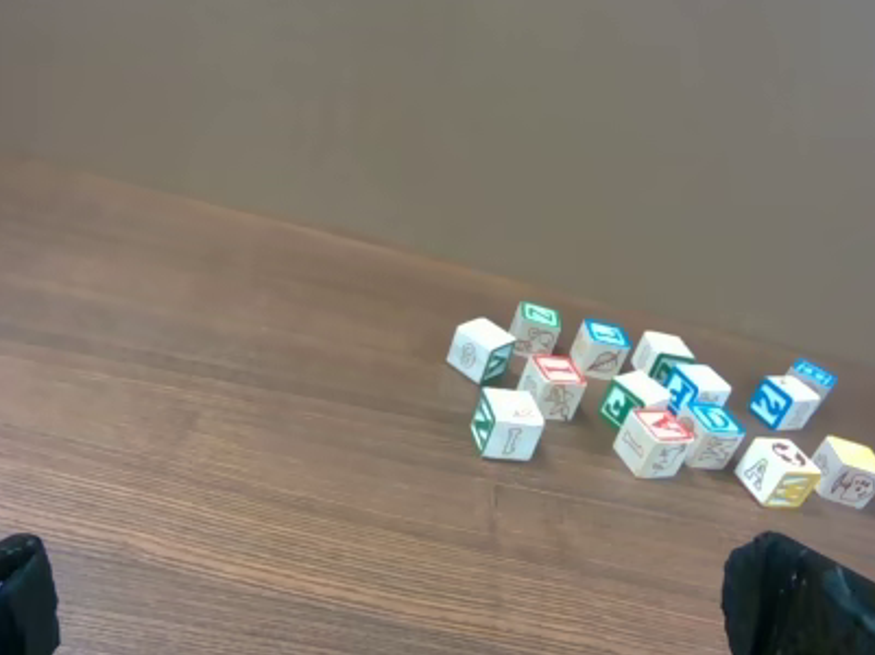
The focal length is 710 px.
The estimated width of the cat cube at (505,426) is 4cm.
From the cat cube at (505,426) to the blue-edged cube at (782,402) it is 24cm.
